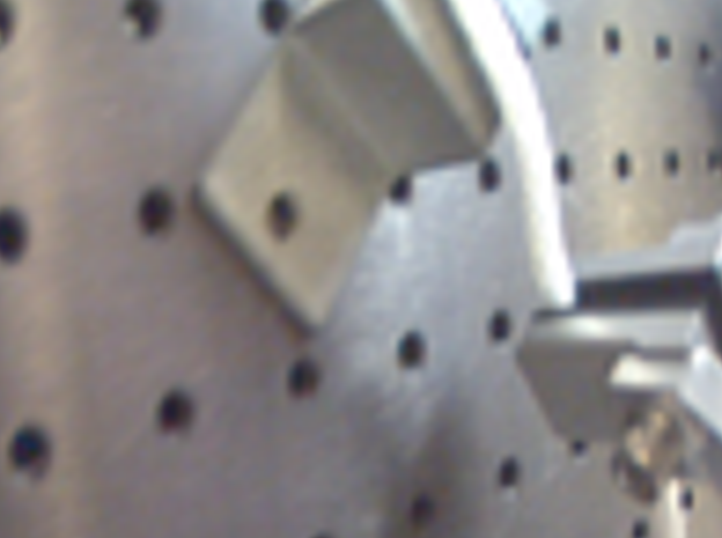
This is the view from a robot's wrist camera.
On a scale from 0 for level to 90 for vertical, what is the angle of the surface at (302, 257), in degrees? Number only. 2
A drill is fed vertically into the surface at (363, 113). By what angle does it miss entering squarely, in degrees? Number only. 89
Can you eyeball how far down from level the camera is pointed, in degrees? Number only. 55
